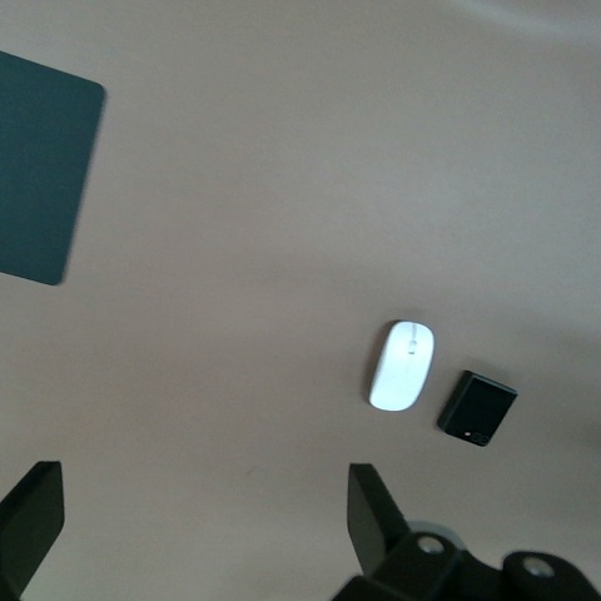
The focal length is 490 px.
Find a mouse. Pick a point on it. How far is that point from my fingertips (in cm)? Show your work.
Where the fingertips would meet: pixel (205, 489), depth ~ 16.4 cm
Mouse: pixel (402, 368), depth ~ 56.4 cm
Forward = object depth - fingertip depth = 56.4 - 16.4 = 40.0 cm
Right of the fingertips ~ 20.5 cm
Down from the fingertips ~ 1.1 cm
Distance = sqrt(forward**2 + right**2 + down**2) = sqrt(40.0**2 + 20.5**2 + 1.1**2) = 45.0 cm
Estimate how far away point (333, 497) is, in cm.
62.2
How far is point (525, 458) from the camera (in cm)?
64.7
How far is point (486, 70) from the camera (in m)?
0.520
